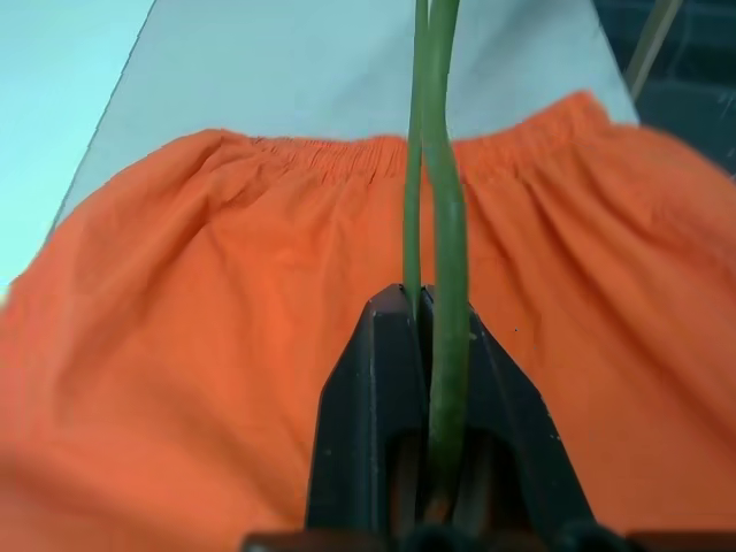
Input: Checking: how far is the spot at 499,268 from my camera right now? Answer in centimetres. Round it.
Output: Estimated at 22 centimetres.
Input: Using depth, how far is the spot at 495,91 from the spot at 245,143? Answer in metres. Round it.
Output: 0.17 metres or so.
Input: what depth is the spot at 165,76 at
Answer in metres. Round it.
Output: Approximately 0.38 metres.
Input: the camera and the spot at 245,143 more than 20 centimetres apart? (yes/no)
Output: Yes.
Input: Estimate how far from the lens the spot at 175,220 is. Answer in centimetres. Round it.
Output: Roughly 26 centimetres.
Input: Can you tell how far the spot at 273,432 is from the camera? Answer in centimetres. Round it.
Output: It's about 20 centimetres away.
